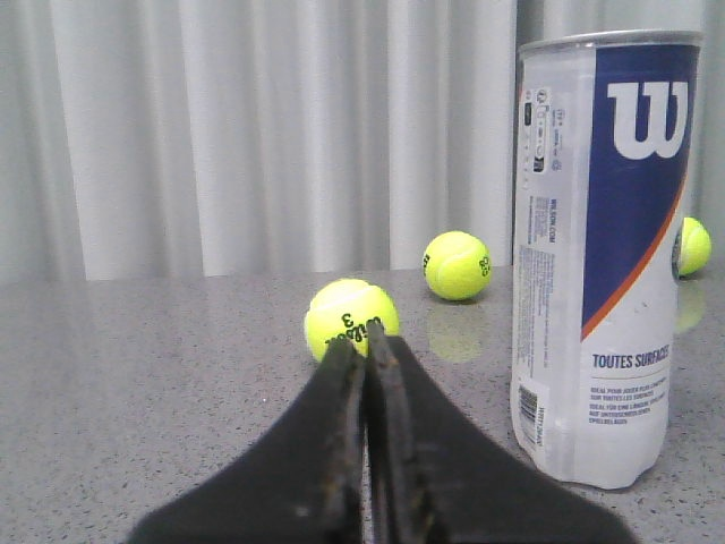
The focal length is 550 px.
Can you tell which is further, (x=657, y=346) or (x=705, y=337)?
(x=705, y=337)

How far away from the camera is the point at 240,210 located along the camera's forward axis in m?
0.678

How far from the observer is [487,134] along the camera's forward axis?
25.61 inches

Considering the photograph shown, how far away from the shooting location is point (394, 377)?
100 mm

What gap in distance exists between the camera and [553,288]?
0.828ft

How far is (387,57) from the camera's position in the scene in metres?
0.632

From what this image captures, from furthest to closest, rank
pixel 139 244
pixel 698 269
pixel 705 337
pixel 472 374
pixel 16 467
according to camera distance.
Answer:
pixel 139 244 → pixel 698 269 → pixel 705 337 → pixel 472 374 → pixel 16 467

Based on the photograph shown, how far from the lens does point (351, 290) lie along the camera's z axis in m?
0.390

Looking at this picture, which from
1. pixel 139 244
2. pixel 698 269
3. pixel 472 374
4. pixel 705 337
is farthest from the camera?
pixel 139 244

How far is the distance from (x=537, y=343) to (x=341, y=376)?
189mm

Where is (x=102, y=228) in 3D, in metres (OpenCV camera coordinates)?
(-0.310, -0.022, 0.665)

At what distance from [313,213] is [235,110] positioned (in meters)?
0.150

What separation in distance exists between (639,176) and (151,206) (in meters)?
0.587

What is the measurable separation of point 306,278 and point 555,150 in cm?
45.2

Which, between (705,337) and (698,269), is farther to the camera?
(698,269)

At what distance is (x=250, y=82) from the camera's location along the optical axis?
0.652 m

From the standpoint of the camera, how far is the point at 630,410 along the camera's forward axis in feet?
0.836

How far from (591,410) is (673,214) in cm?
9.5

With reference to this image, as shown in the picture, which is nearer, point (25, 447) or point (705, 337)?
point (25, 447)

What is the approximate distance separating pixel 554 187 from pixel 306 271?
48.0 centimetres

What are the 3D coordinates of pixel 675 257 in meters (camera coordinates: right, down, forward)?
(0.136, 0.005, 0.243)

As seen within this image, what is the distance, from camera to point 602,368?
0.251m

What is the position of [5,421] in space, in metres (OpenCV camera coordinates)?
(-0.231, 0.112, 0.360)
